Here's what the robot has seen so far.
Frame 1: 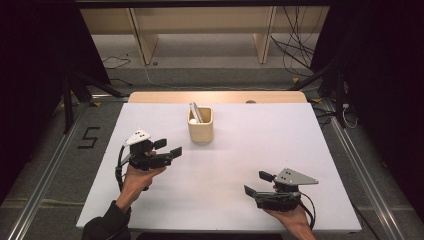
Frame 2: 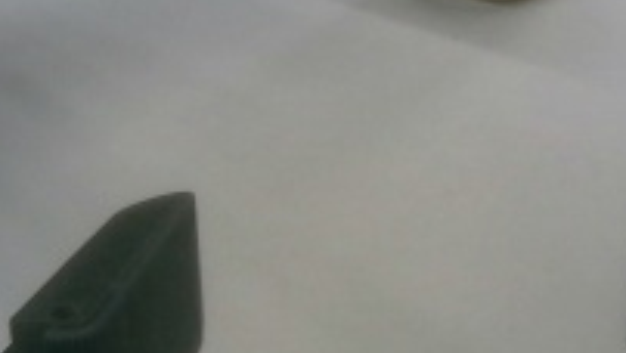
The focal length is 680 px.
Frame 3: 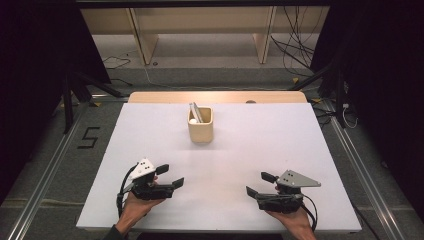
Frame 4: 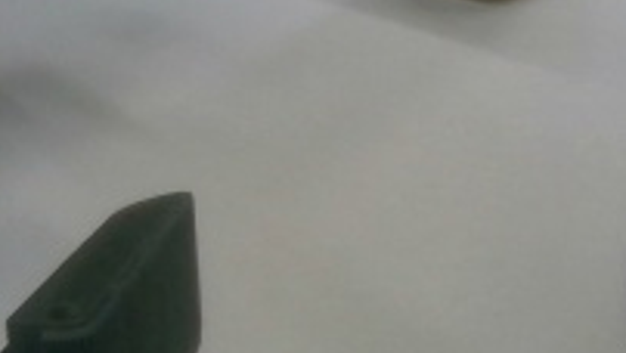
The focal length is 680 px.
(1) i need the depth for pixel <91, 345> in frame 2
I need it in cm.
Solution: 6.7cm from the camera.
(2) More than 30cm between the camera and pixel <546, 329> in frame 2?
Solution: No
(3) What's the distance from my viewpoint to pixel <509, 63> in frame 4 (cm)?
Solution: Roughly 28.0cm from the viewpoint.
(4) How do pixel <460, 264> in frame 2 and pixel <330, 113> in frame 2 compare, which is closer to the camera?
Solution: Going with pixel <460, 264> in frame 2.
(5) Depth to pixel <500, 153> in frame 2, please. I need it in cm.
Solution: Around 23.9cm.
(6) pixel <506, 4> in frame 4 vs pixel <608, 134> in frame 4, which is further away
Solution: Pixel <506, 4> in frame 4 lies farther out.
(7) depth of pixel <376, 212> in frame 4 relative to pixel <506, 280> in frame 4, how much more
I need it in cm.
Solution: Around 3.4cm, I think.
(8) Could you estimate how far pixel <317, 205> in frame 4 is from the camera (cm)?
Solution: Maybe 23.8cm.
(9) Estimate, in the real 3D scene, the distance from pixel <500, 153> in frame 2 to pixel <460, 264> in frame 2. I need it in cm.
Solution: That's roughly 5.4cm.
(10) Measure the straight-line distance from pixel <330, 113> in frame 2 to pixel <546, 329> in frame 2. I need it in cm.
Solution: I get 13.2cm.
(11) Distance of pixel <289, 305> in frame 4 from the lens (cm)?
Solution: 20.7cm from the camera.
